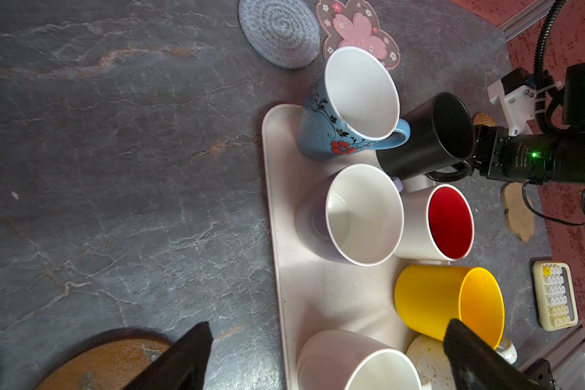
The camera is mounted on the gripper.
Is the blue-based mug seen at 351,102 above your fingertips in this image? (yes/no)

Yes

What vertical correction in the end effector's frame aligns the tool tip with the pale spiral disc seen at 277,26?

Up by 0.134 m

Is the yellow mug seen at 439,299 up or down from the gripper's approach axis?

Down

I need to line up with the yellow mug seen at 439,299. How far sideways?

Right by 0.119 m

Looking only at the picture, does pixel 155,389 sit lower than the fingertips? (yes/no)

Yes

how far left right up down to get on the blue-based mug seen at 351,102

Right by 0.026 m and up by 0.058 m

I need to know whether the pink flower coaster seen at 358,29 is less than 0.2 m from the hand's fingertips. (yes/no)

No

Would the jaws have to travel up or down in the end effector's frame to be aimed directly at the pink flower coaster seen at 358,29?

Up

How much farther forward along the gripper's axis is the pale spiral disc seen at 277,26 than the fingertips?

0.292 m

